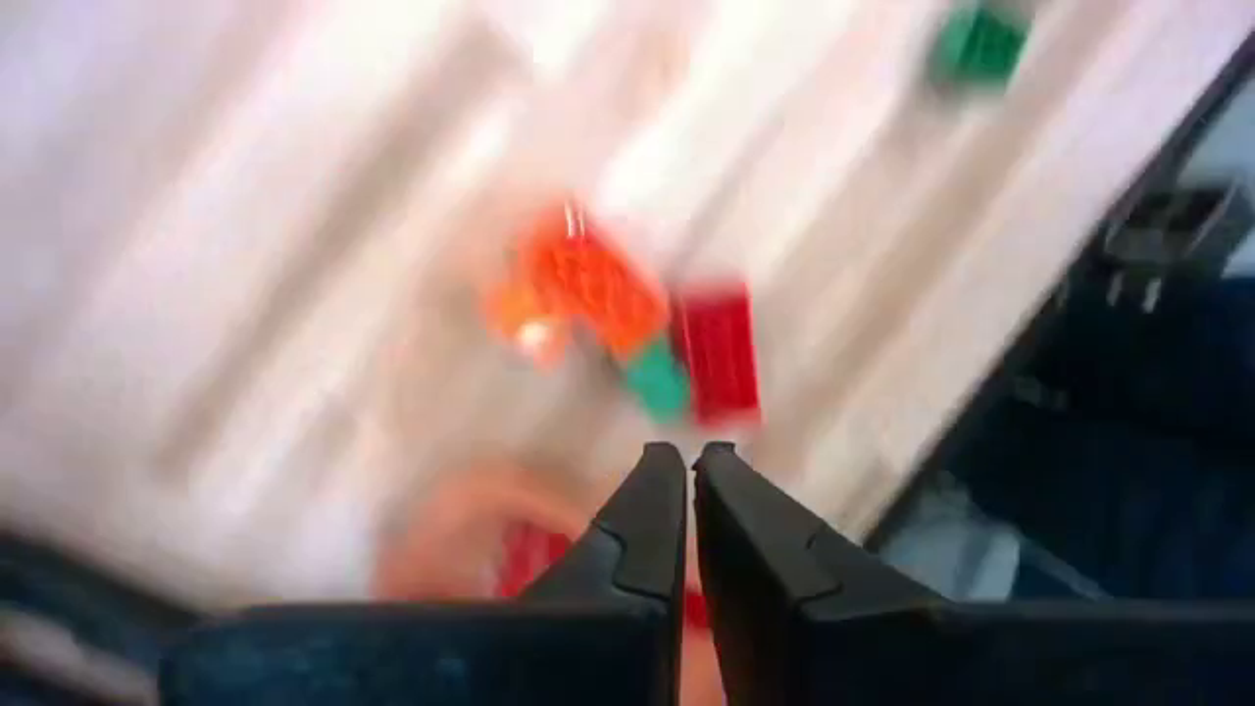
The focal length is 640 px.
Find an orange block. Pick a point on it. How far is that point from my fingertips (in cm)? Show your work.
Where the fingertips would meet: at (691, 470), depth ≈ 11.0 cm
Orange block: at (581, 275), depth ≈ 26.6 cm
Ahead = object depth - fingertip depth = 26.6 - 11.0 = 15.6 cm
Right of the fingertips ≈ -3.2 cm
Down from the fingertips ≈ -5.4 cm
Straight-line distance = √(ahead² + right² + down²) = √(15.6² + (-3.2)² + (-5.4)²) = 16.8 cm
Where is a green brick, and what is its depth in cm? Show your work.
Location: (655, 375)
Edge pixels: (642, 352), (679, 419)
Size in the image = √((679 - 642)² + (419 - 352)²) = 77 px
Actual size ≈ 3.4 cm
Distance from the camera = focal length × actual size / size in the image = 640 × 3.4 / 77 = 28.3 cm
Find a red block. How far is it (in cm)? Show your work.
Location: (712, 332)
Edge pixels: (708, 292), (721, 422)
Size in the image = √((721 - 708)² + (422 - 292)²) = 131 px
Actual size ≈ 6.1 cm
Distance from the camera = focal length × actual size / size in the image = 640 × 6.1 / 131 = 29.8 cm
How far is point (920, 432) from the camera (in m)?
0.35
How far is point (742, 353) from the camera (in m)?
0.29
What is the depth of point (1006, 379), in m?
0.36
